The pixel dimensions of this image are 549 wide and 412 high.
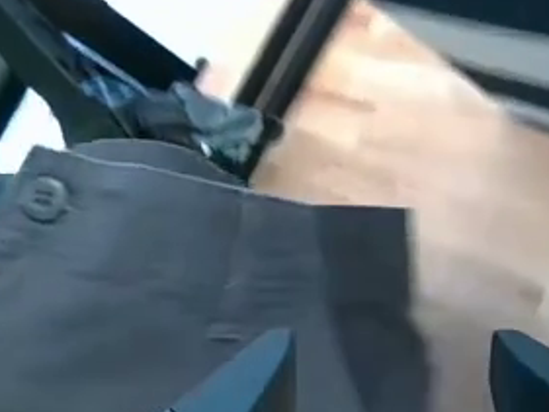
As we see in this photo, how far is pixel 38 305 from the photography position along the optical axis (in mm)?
248

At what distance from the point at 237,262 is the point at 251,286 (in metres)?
0.011

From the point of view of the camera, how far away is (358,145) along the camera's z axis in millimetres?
578

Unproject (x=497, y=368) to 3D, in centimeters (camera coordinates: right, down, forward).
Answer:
(3.7, 2.7, 10.0)

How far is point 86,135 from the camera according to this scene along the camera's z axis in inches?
21.75

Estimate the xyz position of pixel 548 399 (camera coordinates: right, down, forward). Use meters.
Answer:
(0.036, 0.025, 0.078)

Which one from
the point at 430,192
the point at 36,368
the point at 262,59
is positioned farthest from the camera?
the point at 262,59

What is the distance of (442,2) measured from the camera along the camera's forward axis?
322 mm

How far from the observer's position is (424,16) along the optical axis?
14.15 inches

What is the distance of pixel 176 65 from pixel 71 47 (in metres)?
0.474

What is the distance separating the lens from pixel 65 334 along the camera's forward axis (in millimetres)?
246

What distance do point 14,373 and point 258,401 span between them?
0.198 metres

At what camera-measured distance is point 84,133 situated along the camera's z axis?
552mm

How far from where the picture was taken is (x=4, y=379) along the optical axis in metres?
0.245

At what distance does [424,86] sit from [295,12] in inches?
8.62

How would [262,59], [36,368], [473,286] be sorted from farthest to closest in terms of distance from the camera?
[262,59] → [473,286] → [36,368]

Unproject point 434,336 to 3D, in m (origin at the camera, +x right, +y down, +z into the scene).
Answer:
(0.117, 0.095, 0.445)

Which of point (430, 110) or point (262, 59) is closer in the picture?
point (430, 110)

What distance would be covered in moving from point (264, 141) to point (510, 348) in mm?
577

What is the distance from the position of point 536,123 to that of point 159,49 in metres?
0.699

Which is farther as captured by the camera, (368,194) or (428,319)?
(368,194)

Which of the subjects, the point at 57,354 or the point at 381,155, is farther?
the point at 381,155

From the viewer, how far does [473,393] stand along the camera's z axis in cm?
40.7
